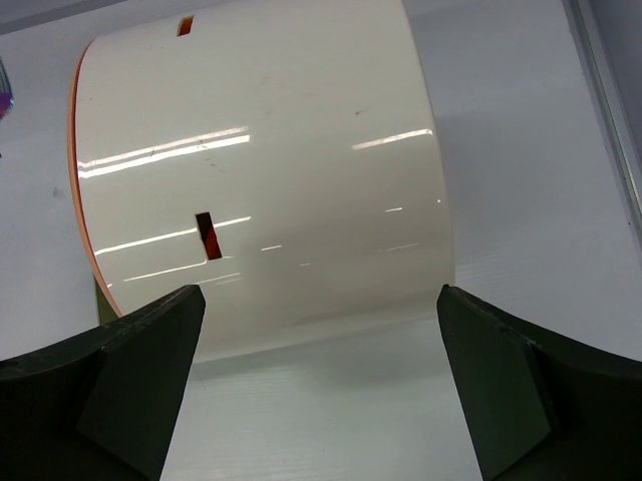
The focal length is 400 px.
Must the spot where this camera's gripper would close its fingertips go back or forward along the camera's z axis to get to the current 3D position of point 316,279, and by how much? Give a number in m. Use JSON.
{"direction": "forward", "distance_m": 0.024}

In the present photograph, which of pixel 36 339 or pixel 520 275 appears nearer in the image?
pixel 520 275

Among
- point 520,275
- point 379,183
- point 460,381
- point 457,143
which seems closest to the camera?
point 460,381

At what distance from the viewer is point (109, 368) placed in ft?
0.282

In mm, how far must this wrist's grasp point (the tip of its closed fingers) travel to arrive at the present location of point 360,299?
35

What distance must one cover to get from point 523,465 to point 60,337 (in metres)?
0.501

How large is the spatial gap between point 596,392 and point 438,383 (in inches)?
12.94

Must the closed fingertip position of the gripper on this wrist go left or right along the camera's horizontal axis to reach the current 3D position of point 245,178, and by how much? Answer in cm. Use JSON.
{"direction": "left", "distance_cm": 3.1}

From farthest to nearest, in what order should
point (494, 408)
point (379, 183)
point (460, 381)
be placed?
point (379, 183) > point (460, 381) > point (494, 408)

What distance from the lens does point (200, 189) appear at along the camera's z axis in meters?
0.170

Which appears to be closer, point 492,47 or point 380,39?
point 380,39

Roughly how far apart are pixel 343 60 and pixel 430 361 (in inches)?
11.55

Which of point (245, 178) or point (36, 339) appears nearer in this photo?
point (245, 178)

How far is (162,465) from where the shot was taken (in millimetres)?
114

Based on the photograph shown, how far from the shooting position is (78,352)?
0.082 m

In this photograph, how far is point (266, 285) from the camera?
17.5cm

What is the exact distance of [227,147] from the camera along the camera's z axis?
0.556 feet

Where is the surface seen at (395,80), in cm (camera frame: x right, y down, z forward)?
(3.2, -6.5, 16.2)

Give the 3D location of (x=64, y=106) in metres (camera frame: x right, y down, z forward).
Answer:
(-0.330, -0.173, 0.510)

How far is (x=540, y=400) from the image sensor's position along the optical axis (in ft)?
0.257

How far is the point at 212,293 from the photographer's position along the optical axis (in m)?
0.176

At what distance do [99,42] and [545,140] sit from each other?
386 millimetres

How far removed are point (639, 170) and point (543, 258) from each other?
0.135 meters

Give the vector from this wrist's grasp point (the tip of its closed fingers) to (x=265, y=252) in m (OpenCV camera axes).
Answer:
(-0.022, -0.015, 0.020)

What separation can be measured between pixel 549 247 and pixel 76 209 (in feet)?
1.247

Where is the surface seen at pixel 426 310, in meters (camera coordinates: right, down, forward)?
(0.052, 0.034, 0.187)

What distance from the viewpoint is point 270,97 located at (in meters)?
0.171
